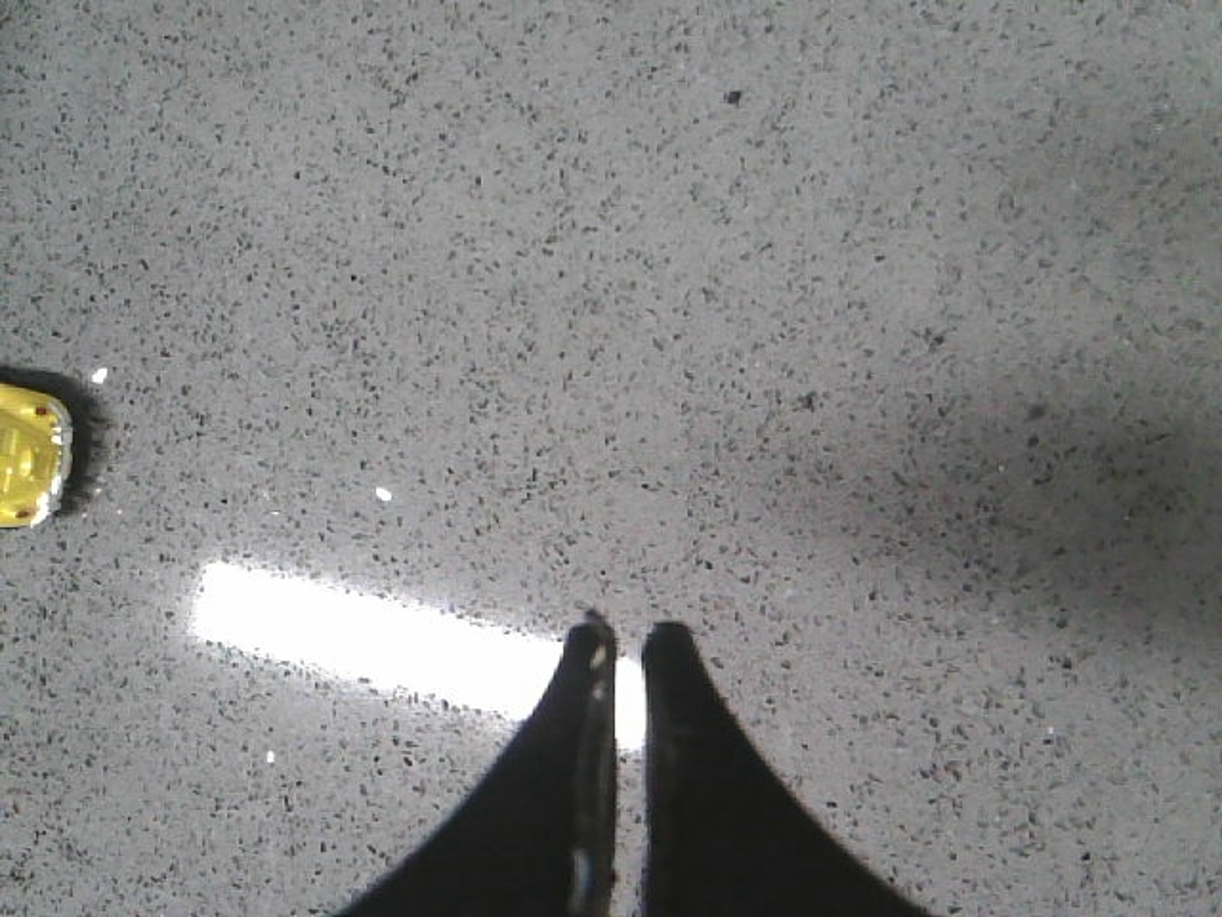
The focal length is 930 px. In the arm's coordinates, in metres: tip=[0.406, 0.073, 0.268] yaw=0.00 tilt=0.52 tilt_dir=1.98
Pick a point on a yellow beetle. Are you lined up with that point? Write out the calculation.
Yellow beetle: pixel (35, 425)
Spot straight below the gripper: (739, 606)
Error right in the image ≈ -0.210 m
Error up in the image ≈ 0.061 m
Image right, in the arm's axes = (cos(yaw), sin(yaw)) = (cos(0.00), sin(0.00)) = (1.000, 0.000)
Image up, in the arm's axes = (-sin(yaw), cos(yaw)) = (0.000, 1.000)
Move = error right * image right + error up * image up = -0.210 * (1.000, 0.000) + 0.061 * (0.000, 1.000) = (-0.210, 0.061) m
Goal = tip + move = (0.406, 0.073) + (-0.210, 0.061) = (0.196, 0.134) m
Length of the move = sqrt((-0.210)^2 + 0.061^2) = 0.219 m
Lined up (within 0.02 m)? 0.219 >= 0.02, so no
